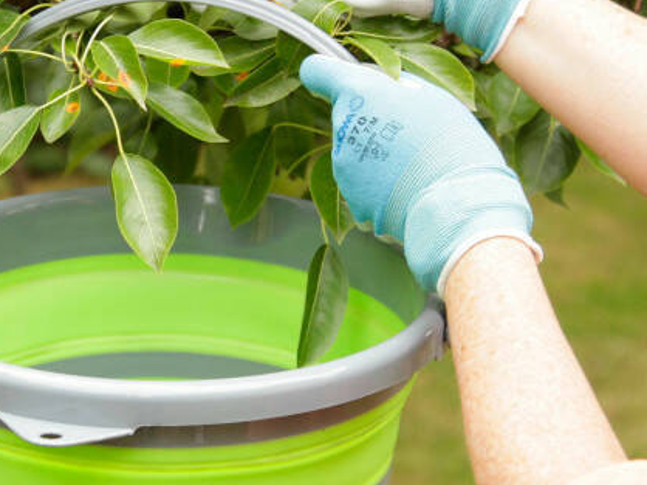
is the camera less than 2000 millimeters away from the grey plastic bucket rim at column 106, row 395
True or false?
true

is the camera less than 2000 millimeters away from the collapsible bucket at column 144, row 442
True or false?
true

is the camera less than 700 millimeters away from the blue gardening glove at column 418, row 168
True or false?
false

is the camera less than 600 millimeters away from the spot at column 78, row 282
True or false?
false

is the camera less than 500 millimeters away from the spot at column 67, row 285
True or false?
false

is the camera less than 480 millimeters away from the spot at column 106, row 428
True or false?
false

